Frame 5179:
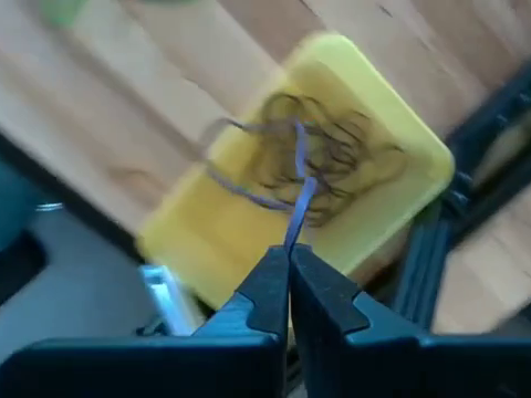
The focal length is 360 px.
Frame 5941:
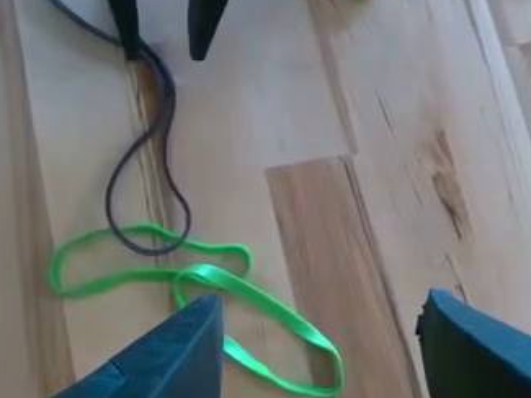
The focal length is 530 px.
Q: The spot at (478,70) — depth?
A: The spot at (478,70) sits about 25.7 cm away.
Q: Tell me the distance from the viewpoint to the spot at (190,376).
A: Roughly 7.6 cm from the viewpoint.
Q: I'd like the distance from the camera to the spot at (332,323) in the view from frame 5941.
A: 21.5 cm.
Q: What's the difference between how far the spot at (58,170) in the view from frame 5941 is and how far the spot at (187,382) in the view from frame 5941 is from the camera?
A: I'd say 13.7 cm.
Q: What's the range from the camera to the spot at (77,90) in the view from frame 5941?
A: Estimated at 22.0 cm.
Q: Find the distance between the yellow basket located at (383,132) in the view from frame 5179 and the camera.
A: That's 28.5 cm.
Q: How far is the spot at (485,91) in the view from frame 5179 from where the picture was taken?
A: Approximately 28.3 cm.
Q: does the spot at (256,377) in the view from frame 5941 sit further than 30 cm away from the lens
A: no
